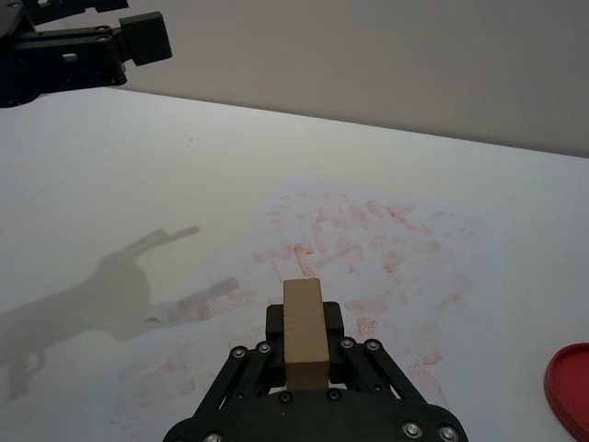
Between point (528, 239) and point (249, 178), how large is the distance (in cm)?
27.1

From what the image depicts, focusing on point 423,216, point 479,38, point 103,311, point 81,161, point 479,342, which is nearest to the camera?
point 479,342

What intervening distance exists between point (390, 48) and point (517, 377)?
37.9 centimetres

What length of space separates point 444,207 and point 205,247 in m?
0.219

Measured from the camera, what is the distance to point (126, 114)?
1.958ft

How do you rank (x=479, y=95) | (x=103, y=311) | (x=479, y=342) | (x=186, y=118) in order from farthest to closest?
(x=186, y=118) → (x=479, y=95) → (x=103, y=311) → (x=479, y=342)

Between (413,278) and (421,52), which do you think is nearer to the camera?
(413,278)

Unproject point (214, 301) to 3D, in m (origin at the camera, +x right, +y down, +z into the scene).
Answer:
(-0.055, 0.056, 0.254)

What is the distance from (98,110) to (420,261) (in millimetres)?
596

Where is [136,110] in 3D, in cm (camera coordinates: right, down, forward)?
(-26.4, -18.9, 61.1)

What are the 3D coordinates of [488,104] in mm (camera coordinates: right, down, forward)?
(227, -136, 417)

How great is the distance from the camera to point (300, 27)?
0.477 metres

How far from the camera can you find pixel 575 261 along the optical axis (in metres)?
0.270

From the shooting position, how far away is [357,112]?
0.504 meters

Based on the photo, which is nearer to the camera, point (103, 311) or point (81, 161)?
point (103, 311)

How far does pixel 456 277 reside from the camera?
263mm

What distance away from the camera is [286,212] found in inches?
13.51

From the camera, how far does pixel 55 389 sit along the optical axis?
0.206 m

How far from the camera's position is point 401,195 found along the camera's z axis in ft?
1.171

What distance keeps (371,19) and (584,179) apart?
0.949 feet

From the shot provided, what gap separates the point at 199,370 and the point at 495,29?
16.77 inches

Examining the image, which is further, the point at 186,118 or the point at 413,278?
the point at 186,118

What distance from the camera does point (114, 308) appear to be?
0.831ft
